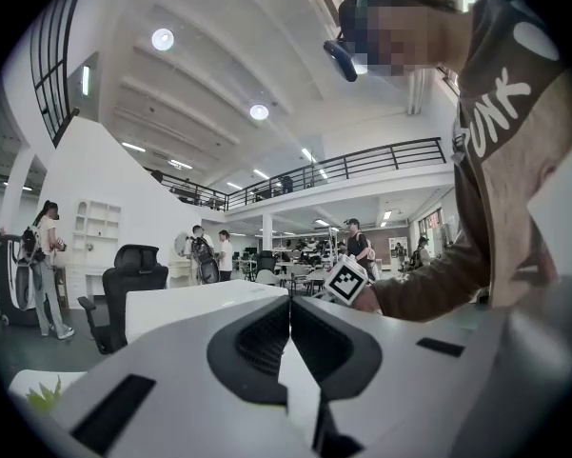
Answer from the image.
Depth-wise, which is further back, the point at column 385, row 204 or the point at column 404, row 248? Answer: The point at column 404, row 248 is the more distant one.
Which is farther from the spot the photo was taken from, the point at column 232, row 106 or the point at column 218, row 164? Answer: The point at column 218, row 164, I'd say.
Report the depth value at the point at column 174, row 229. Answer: Roughly 3.00 metres.
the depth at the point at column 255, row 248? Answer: About 6.64 metres.
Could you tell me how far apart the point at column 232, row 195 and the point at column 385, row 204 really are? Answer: Just about 5.61 metres.
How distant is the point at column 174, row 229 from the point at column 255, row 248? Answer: Somewhere around 3.97 metres.
